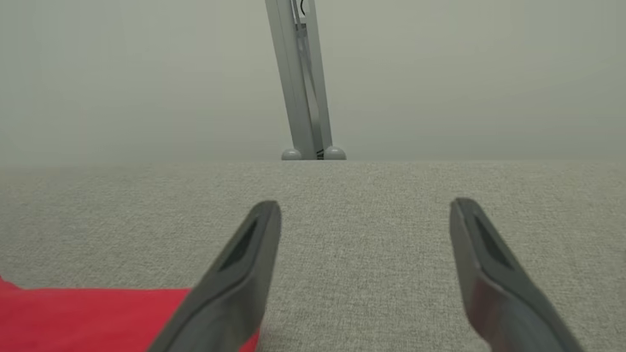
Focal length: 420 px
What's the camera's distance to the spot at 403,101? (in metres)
0.68 metres

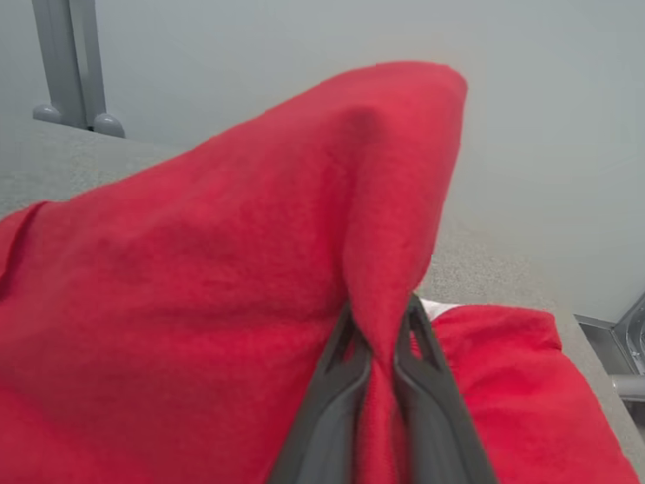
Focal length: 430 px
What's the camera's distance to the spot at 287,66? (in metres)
0.59 metres

